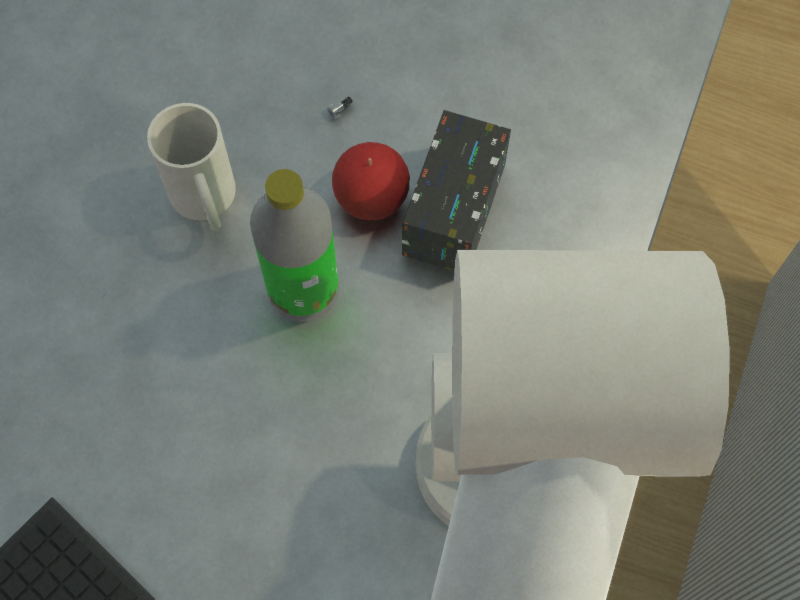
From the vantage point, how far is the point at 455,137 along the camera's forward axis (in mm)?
1181

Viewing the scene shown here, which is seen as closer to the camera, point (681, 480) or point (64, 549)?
point (64, 549)

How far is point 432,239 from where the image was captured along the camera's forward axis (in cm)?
115.9

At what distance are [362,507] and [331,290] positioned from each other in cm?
20.0

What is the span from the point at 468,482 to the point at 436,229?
1.967ft

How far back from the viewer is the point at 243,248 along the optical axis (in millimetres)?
1220

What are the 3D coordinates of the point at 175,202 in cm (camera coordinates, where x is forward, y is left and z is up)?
(120.9, 21.5, 9.3)

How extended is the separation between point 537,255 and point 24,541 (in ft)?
2.318

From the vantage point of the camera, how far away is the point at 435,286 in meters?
1.205

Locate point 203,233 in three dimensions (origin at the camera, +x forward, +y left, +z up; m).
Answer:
(1.226, 0.191, 0.065)

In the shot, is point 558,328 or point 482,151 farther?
point 482,151

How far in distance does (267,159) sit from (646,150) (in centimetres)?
37.8

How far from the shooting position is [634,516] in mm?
1840

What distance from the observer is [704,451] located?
1.738 ft

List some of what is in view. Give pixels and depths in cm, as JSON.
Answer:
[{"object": "bottle", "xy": [295, 247], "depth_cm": 104.5}, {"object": "bolt", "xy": [338, 107], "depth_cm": 126.4}]

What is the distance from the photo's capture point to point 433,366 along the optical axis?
0.978 metres

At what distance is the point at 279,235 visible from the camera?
1.036 metres

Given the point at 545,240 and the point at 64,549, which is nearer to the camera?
the point at 64,549
